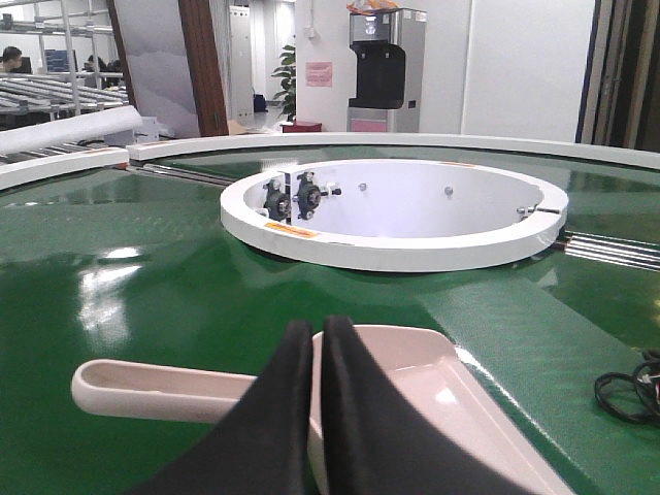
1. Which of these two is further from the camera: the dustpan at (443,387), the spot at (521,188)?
The spot at (521,188)
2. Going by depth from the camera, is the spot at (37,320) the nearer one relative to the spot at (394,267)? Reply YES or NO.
YES
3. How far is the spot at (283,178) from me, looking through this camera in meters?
1.037 m
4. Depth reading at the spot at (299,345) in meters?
0.102 m
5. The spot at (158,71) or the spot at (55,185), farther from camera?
The spot at (158,71)
